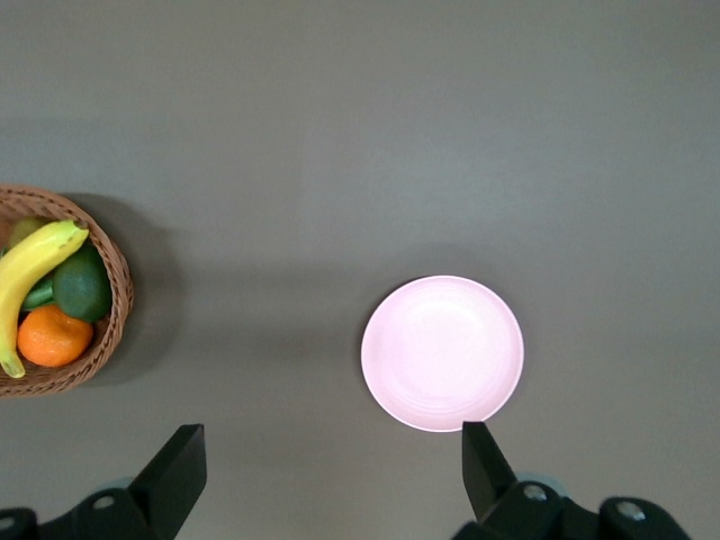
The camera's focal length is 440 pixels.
What is the vector from the point where the gripper's fingertips close together to the banana? Camera axes: x right, y down, z forward. Unit: inches.
[-12.3, -3.6, 11.5]
